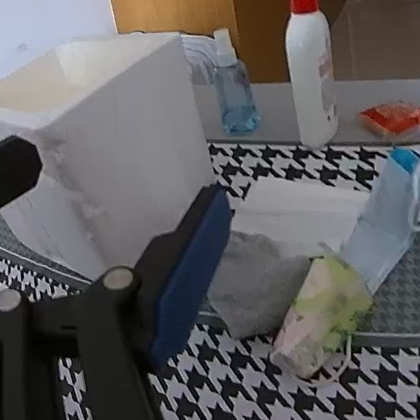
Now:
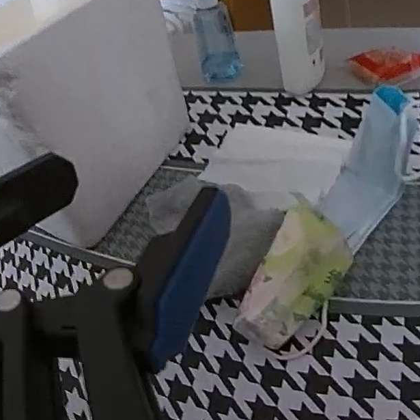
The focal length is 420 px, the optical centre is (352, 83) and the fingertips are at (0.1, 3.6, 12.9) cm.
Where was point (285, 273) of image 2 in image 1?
[315, 313]
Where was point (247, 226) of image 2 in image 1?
[278, 273]
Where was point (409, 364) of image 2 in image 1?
out of view
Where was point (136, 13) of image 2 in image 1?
[166, 78]
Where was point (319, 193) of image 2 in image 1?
[340, 242]
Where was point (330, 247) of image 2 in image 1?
[354, 291]
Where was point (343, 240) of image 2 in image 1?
[363, 283]
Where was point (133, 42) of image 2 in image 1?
[164, 105]
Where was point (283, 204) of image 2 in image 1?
[309, 252]
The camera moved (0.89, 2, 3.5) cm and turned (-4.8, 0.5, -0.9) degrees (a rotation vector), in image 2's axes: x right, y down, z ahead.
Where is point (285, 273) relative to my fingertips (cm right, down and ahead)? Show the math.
Same point in image 1: (315, 313)
Lens distortion: large, but it mostly cancels out here
Without the rotation = (315, 313) rotated by (4.8, -0.5, 0.9) degrees = (310, 269)
Parallax in x = 310 - 285 = 25 px
Pixels from centre = 310 - 352 = -42 px
Depth = (focal length * move right - pixels from centre * move ahead) / parallax = (420 * 0.89 - (-42) * 3.5) / 25 = (373.8 - (-147)) / 25 = 520.8 / 25 = 20.8 cm
Right of the camera ≈ -3.6 cm
Down from the camera ≈ 10.2 cm
Offset = (right, down, depth) - fingertips = (-3.6, 10.2, 20.8) - (0.1, 3.6, 12.9) = (-3.7, 6.6, 7.9) cm
Between the fingers? no
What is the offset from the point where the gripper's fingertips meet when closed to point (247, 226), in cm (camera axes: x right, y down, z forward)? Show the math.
Same point in image 1: (278, 273)
Lens distortion: large, but it mostly cancels out here
Without the rotation = (278, 273) rotated by (4.8, -0.5, 0.9) degrees = (274, 231)
Parallax in x = 274 - 247 = 27 px
Pixels from centre = 274 - 352 = -78 px
Depth = (focal length * move right - pixels from centre * move ahead) / parallax = (420 * 0.89 - (-78) * 3.5) / 27 = (373.8 - (-273)) / 27 = 646.8 / 27 = 24.0 cm
Right of the camera ≈ -6.4 cm
Down from the camera ≈ 8.7 cm
Offset = (right, down, depth) - fingertips = (-6.4, 8.7, 24.0) - (0.1, 3.6, 12.9) = (-6.5, 5.1, 11.1) cm
Between the fingers? no
